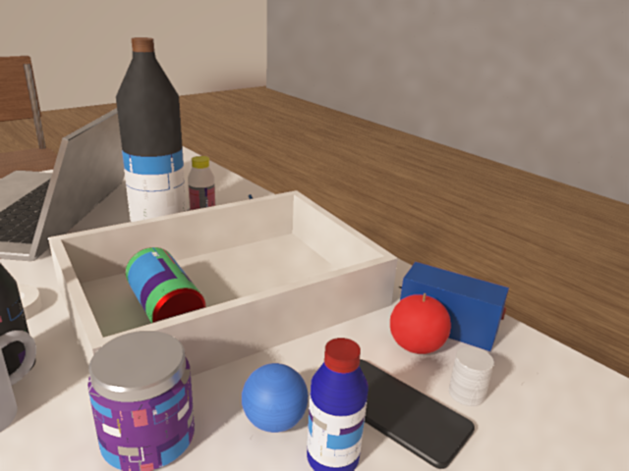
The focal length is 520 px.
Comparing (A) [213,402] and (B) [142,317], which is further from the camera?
(B) [142,317]

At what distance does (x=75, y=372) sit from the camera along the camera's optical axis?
0.574m

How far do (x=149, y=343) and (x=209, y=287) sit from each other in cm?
26.1

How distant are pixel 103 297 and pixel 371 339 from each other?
35.9 centimetres

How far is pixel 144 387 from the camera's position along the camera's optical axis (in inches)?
16.72

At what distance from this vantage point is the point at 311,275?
0.775m

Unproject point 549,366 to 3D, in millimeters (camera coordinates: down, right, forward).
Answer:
(156, 280, 621)

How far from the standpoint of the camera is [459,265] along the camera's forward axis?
2491 mm

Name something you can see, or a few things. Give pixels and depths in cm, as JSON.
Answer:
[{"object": "bottle", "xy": [200, 183], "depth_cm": 89.3}, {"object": "block", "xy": [461, 302], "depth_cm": 63.2}, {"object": "jar", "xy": [142, 400], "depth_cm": 43.0}]

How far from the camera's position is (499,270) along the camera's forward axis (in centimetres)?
246.8

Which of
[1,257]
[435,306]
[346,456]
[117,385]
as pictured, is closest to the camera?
[117,385]

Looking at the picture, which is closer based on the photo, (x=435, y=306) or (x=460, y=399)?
(x=460, y=399)

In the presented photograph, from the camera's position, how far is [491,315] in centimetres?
62.0

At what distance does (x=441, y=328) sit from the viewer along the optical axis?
0.598 metres

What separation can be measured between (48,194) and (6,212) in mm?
232

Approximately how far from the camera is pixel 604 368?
623 millimetres

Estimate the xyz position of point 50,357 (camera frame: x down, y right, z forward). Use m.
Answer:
(0.139, -0.299, 0.593)

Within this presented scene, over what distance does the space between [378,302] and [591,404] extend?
270 millimetres
